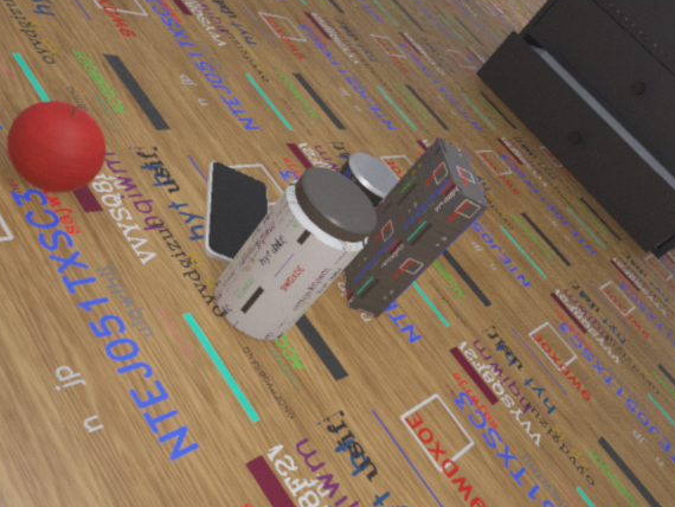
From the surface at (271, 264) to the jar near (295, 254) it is 2.6 cm.
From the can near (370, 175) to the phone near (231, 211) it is 24.1 cm.
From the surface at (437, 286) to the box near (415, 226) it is 21.5 cm.
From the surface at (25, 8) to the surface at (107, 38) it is 9.2 cm.
